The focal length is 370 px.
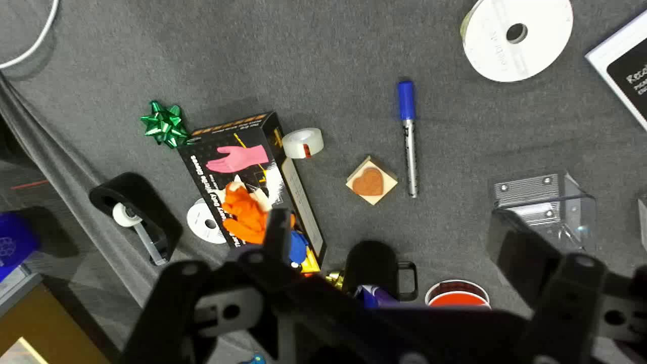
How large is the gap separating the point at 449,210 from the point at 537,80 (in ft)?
0.662

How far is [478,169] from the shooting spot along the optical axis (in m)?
0.494

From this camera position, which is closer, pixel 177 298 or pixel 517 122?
pixel 177 298

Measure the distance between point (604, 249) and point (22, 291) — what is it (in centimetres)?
274.5

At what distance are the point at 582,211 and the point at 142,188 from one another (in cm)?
64.6

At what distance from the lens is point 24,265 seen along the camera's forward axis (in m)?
2.212

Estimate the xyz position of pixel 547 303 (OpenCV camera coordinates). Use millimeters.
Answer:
(53, 28, 88)

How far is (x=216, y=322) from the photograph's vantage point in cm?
11.2

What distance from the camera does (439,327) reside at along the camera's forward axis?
8.8 cm

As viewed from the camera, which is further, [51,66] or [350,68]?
[51,66]

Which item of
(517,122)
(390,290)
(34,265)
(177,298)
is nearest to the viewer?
(177,298)

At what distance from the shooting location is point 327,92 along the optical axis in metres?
0.479

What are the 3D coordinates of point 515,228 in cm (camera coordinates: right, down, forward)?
(7.2, 1.7, 14.0)

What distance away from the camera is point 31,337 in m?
2.148

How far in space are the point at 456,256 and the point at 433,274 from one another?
0.052 metres

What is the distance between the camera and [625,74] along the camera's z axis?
39.5 cm

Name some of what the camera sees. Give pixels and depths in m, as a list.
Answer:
- grey-covered table (328, 61): 0.459 m

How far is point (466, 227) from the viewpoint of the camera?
0.545 meters
